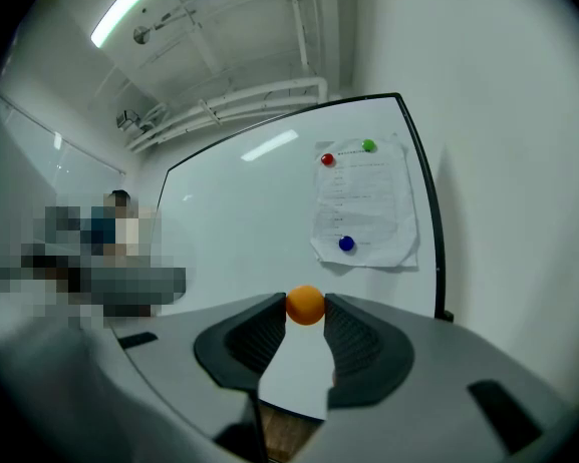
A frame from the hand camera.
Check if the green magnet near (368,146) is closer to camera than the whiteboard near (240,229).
Yes.
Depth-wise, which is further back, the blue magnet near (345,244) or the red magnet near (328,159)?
The red magnet.
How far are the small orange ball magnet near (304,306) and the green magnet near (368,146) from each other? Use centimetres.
34.9 cm.
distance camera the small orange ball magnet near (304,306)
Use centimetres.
10.8 cm.
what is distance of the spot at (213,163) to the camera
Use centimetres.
53.2 cm.
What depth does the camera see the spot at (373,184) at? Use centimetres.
27.6 cm.
